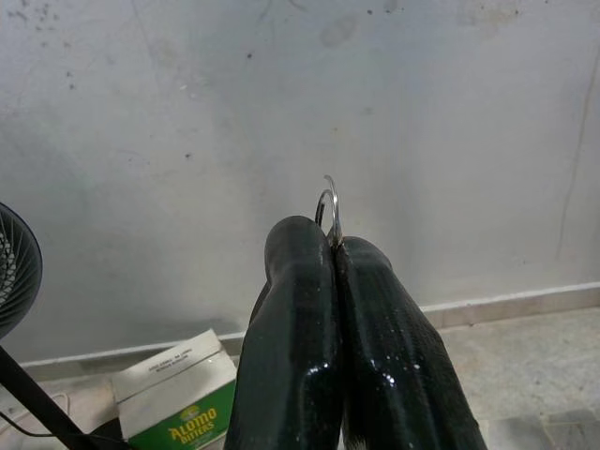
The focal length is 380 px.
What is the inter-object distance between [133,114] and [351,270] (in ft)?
2.761

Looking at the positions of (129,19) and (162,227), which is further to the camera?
(162,227)

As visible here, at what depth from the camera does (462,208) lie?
3.015 feet

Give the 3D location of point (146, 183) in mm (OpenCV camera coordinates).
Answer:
(-346, -84, 864)

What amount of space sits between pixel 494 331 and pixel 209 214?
33.11 inches

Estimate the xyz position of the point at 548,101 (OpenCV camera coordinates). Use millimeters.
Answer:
(525, -251, 816)

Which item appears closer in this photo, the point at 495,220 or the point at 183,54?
the point at 183,54

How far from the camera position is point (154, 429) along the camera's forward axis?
0.825 metres

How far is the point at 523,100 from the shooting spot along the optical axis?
81.3 cm

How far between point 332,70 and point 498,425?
33.89 inches

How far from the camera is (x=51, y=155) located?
0.836 meters

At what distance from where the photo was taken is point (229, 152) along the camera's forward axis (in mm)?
840

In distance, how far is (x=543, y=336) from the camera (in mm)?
1036

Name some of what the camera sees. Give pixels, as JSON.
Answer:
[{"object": "thin metal key ring", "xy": [327, 209]}]

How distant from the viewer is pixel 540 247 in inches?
38.79

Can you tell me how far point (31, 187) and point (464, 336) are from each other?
45.47 inches

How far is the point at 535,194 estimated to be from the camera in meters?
0.908
